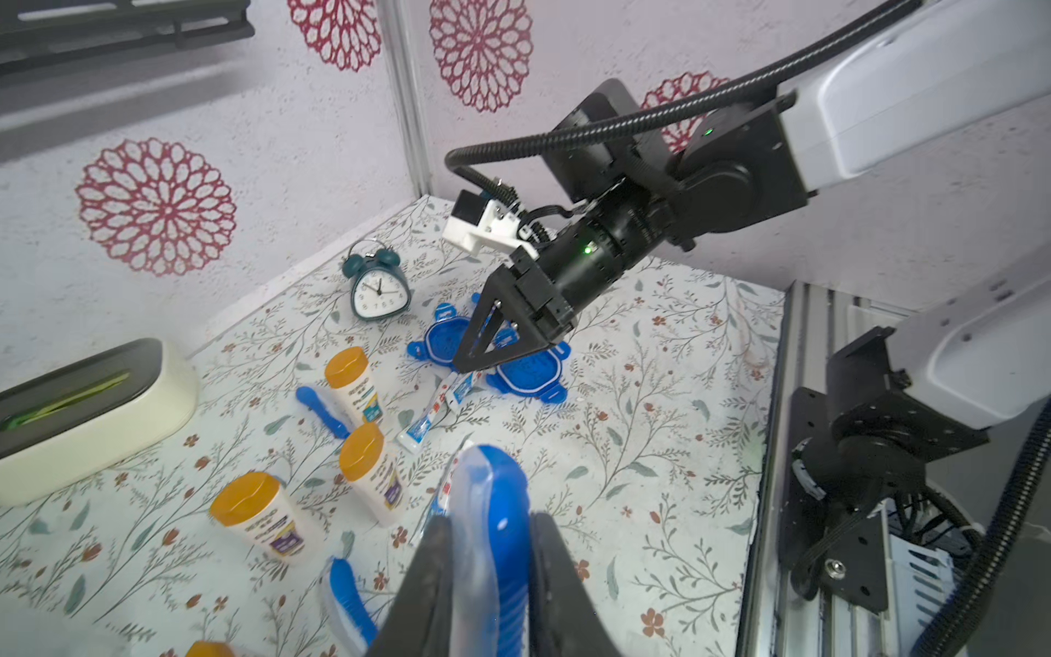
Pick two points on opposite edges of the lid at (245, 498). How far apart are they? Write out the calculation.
Actual span ≈ 3.0 cm
Edge pixels: (229, 482), (259, 512)
Span in pixels = sqrt((259 - 229)^2 + (512 - 482)^2) = 42 px
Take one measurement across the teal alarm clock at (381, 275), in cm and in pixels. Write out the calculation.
Actual span ≈ 7.0 cm
Edge pixels: (351, 285), (401, 269)
Span in pixels = sqrt((401 - 351)^2 + (285 - 269)^2) = 52 px
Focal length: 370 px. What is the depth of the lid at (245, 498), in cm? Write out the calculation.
Distance = focal length * actual span / span in pixels = 370 * 3.0 / 42 = 26.4 cm
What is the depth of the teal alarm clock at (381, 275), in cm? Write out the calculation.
Distance = focal length * actual span / span in pixels = 370 * 7.0 / 52 = 49.8 cm
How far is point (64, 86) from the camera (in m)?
0.39
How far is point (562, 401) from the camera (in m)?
0.44
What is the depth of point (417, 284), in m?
0.62
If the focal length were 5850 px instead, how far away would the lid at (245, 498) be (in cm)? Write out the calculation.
Distance = focal length * actual span / span in pixels = 5850 * 3.0 / 42 = 417.9 cm
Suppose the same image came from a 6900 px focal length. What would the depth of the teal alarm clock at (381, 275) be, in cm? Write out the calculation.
Distance = focal length * actual span / span in pixels = 6900 * 7.0 / 52 = 928.8 cm
